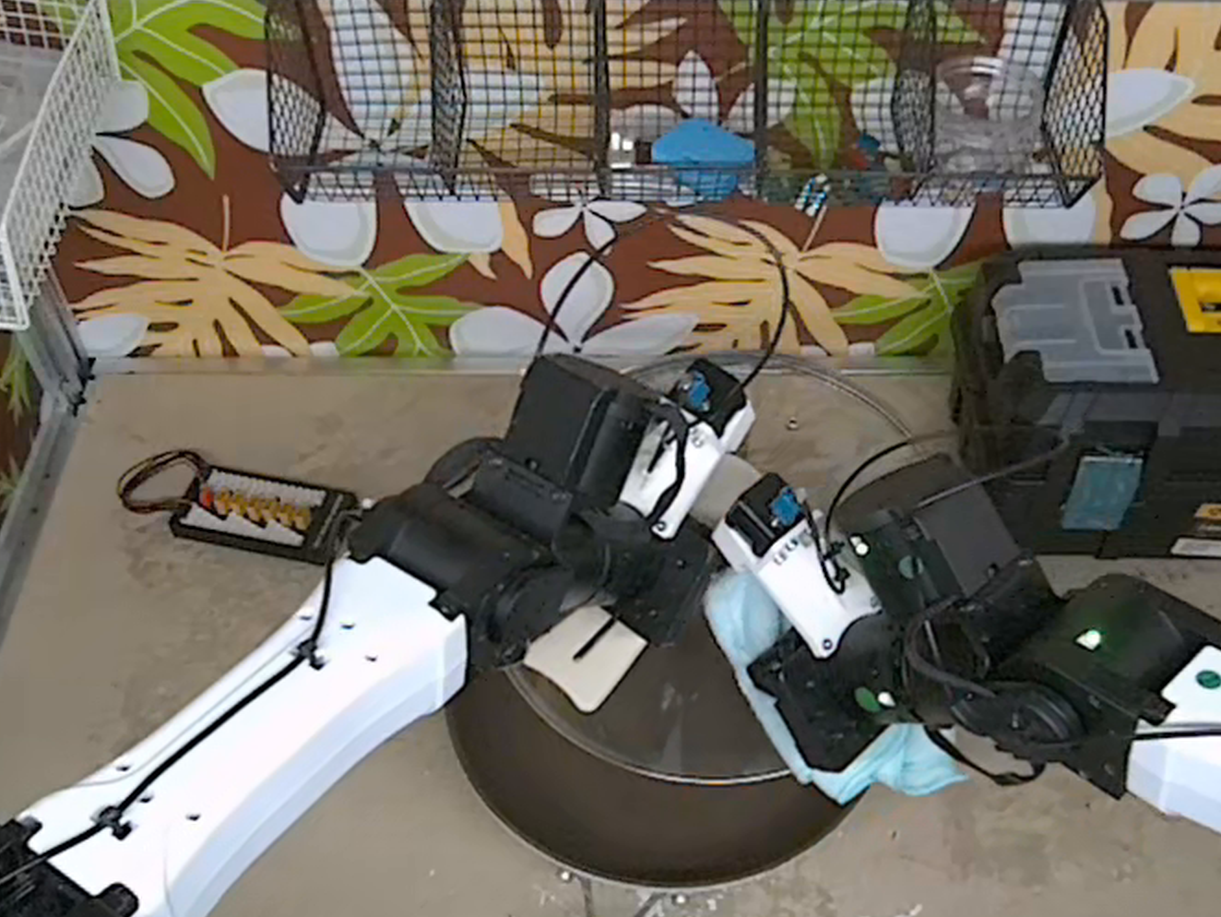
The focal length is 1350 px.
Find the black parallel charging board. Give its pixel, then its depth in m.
(231, 506), 1.109 m
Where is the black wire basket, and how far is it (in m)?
(609, 50), 0.988 m
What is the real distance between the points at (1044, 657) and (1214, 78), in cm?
67.4
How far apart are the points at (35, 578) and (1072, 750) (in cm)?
85.9
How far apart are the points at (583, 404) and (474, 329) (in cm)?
65.6
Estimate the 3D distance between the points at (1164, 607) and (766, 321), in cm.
71.3
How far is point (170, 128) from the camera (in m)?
1.07
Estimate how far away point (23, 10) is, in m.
0.94
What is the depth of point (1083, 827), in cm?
95.5
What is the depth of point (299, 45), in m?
0.98
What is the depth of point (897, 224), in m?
1.16
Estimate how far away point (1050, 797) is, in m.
0.96
